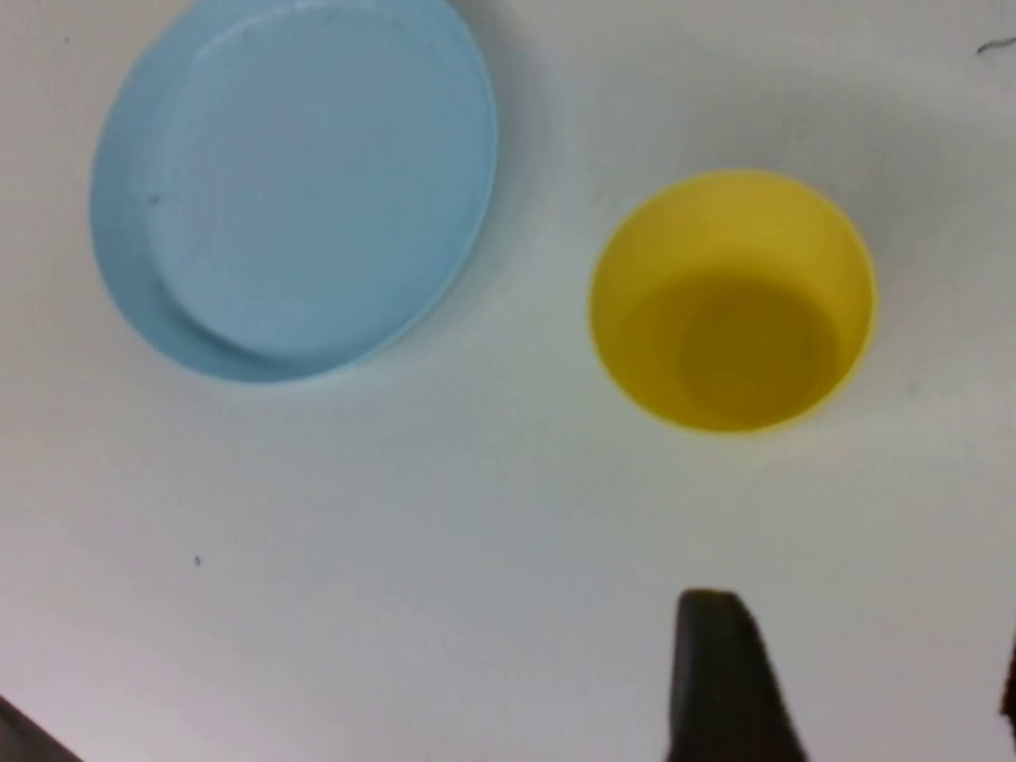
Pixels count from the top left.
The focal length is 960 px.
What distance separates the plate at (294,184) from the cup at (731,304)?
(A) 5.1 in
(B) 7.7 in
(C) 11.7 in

B

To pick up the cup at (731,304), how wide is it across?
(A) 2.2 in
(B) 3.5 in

B

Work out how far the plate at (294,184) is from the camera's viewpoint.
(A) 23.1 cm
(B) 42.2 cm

B

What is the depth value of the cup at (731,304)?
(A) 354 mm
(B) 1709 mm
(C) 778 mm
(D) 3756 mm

A

